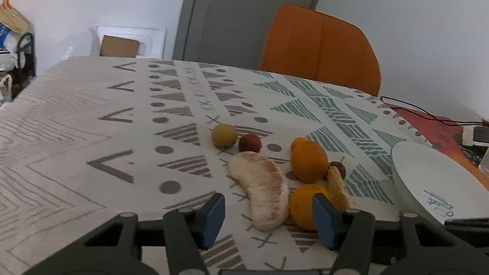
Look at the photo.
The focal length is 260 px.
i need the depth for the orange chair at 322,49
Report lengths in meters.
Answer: 0.862m from the camera.
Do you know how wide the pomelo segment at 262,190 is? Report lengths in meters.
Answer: 0.036m wide.
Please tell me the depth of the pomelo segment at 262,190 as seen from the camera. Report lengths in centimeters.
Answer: Close to 22.3cm.
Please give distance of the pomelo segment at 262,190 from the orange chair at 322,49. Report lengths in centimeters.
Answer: Around 75.1cm.
